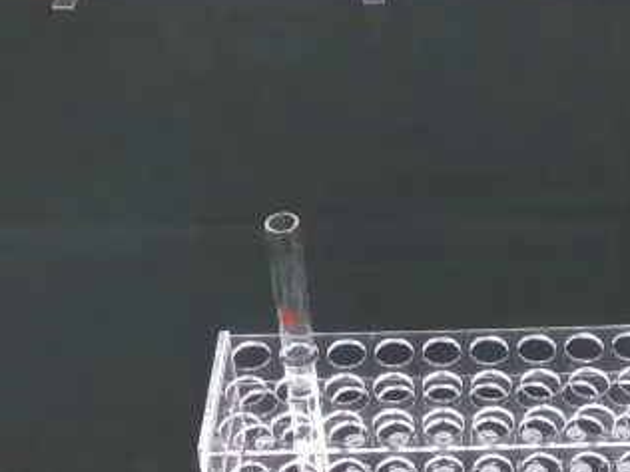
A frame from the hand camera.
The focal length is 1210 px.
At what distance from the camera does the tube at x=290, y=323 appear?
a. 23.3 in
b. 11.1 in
a
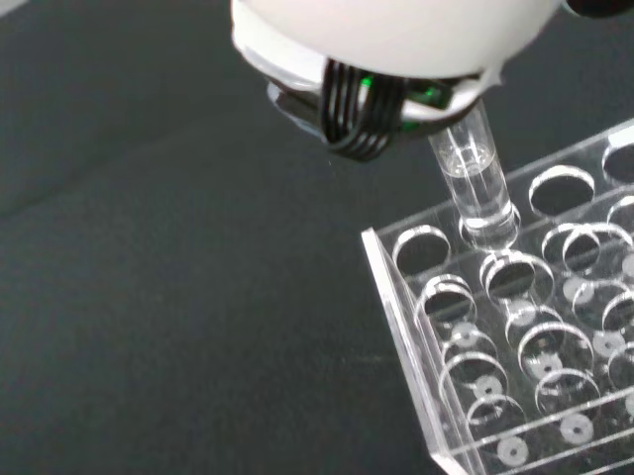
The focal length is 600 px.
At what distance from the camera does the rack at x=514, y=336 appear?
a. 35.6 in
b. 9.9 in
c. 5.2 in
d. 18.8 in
b
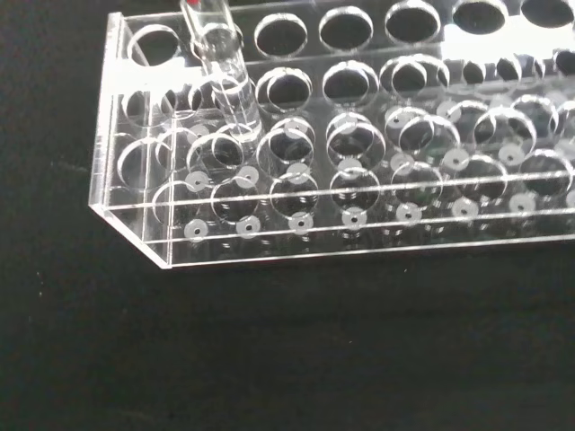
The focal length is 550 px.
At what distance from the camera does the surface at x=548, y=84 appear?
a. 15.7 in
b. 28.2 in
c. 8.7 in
c
